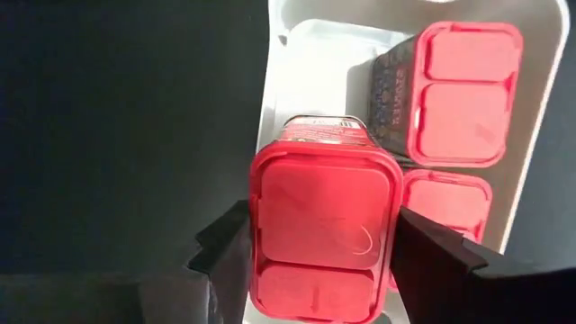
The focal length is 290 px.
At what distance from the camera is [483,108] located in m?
0.14

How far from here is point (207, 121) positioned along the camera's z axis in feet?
0.74

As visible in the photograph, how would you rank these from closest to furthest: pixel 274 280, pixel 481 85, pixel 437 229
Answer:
1. pixel 437 229
2. pixel 274 280
3. pixel 481 85

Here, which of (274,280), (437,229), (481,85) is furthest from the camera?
(481,85)

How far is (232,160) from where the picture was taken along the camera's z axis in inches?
9.07

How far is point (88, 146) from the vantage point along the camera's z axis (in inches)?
8.94

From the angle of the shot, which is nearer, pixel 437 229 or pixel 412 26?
pixel 437 229

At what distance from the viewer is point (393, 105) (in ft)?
0.54

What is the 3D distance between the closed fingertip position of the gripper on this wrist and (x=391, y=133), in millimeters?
81

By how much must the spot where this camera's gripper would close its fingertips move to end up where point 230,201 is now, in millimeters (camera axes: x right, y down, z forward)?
(-59, 12, 125)

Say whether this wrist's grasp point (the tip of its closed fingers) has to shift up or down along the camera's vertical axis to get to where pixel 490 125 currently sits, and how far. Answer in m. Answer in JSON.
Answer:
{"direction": "up", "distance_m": 0.037}

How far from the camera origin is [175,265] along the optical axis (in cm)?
6.0

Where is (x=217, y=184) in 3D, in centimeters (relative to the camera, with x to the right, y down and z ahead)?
(-5.9, 1.6, 23.2)

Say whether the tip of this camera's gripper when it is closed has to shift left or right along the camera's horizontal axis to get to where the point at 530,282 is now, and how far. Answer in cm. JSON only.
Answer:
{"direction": "right", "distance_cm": 2.8}

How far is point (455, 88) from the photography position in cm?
14.0

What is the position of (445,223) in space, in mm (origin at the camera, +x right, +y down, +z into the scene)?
(79, 31, 148)

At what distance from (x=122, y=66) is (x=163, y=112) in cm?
4.5

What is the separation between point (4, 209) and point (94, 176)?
79 millimetres

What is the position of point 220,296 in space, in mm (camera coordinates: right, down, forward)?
(-17, 32, 69)

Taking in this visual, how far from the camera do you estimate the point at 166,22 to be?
0.22 metres

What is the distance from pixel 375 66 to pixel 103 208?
0.24 meters

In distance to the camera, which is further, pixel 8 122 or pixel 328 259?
pixel 8 122

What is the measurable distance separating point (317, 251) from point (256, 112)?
0.15 meters

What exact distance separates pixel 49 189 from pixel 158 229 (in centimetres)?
9.2

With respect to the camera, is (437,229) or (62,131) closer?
(437,229)

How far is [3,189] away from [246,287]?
0.26 meters

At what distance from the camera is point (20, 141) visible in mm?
226
